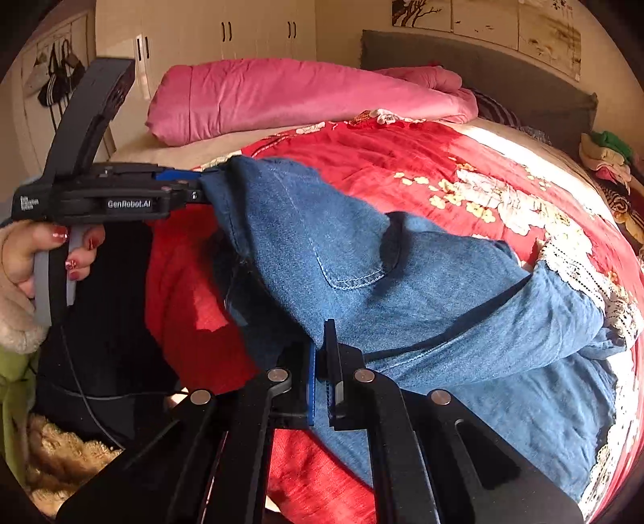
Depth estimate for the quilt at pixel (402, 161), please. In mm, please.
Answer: 346 millimetres
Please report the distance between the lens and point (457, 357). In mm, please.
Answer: 121 millimetres
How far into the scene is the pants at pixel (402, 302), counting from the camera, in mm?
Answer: 141 millimetres
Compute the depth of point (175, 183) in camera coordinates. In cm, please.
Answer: 13.5 centimetres
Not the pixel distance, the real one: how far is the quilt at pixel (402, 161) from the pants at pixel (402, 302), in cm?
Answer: 28.7 centimetres
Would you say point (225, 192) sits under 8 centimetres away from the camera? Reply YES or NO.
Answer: NO
